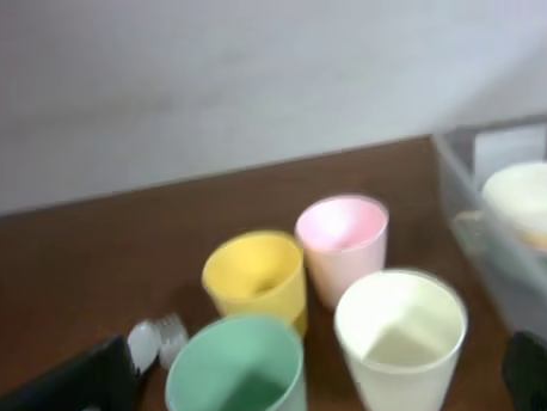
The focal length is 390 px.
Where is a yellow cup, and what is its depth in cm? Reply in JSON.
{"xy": [254, 282], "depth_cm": 33.6}
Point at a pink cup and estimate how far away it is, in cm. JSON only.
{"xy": [342, 225], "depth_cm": 36.0}
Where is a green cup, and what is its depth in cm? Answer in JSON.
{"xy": [235, 387], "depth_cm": 27.0}
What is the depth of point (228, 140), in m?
0.60
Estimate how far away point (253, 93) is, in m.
0.57
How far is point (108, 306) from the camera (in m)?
0.40
